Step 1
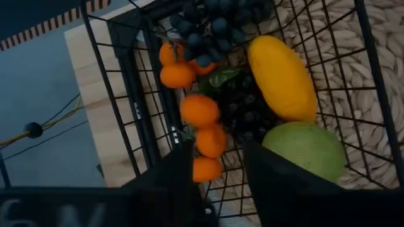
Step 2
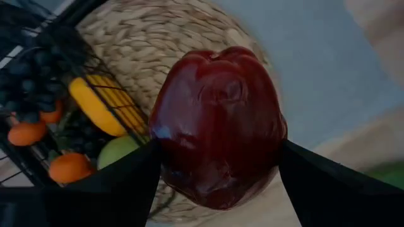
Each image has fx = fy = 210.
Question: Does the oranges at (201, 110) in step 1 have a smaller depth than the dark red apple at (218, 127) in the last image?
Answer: no

